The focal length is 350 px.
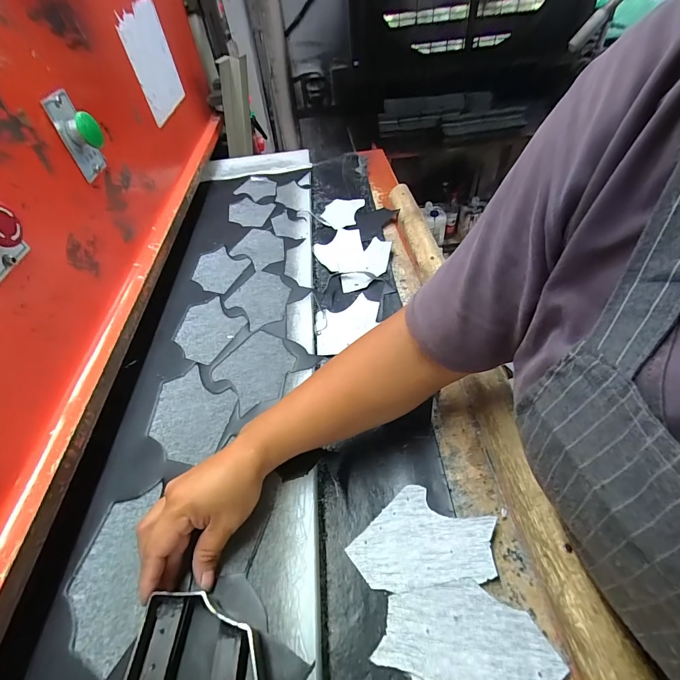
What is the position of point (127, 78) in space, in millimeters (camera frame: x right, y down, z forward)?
(-352, -434, 581)

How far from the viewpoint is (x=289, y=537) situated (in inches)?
13.08

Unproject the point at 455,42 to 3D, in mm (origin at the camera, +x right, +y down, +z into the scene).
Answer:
(537, -1380, 1621)

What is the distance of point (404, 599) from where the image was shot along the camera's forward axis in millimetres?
314

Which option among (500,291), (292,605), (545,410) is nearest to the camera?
(545,410)

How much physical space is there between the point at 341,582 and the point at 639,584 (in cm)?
24.5

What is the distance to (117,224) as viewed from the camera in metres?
0.501

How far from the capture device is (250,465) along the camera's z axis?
326mm

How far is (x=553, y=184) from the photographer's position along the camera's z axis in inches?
7.87

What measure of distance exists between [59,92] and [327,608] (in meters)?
0.619

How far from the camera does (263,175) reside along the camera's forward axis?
889 millimetres

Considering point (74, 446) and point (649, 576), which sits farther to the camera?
point (74, 446)

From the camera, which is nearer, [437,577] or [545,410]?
[545,410]

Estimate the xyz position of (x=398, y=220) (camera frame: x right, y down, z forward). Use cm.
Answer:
(11.7, -23.9, 69.9)

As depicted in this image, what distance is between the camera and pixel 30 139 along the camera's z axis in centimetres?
36.1

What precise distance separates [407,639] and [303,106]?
2223mm

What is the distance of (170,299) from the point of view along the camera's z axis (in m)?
0.583

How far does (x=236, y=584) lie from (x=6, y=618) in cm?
16.4

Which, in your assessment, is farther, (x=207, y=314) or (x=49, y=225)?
(x=207, y=314)

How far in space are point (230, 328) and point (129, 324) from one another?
0.430 ft

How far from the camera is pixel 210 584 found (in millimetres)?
302

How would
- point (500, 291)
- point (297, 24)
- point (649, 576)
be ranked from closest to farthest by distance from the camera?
point (649, 576) → point (500, 291) → point (297, 24)

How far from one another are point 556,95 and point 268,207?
167.7 cm
